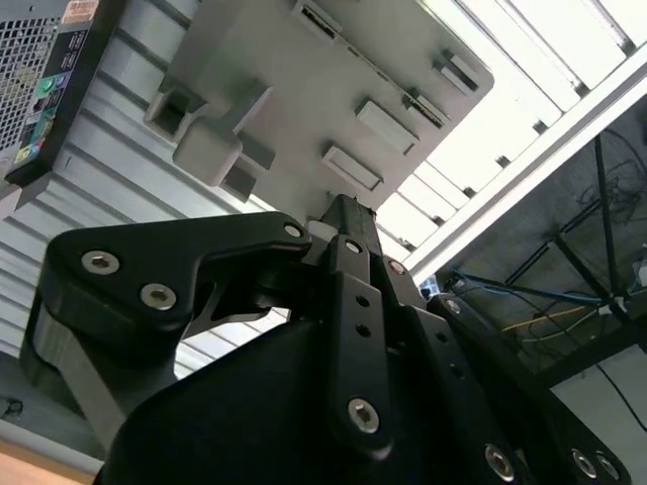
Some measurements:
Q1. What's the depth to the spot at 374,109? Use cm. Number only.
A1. 32.1

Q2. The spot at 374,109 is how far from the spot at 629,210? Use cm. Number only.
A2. 134.2

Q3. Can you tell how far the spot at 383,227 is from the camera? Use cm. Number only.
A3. 40.3

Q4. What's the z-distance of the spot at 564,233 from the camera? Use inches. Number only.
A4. 51.3

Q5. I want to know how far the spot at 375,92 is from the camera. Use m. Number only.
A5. 0.324

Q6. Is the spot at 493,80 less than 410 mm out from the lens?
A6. yes

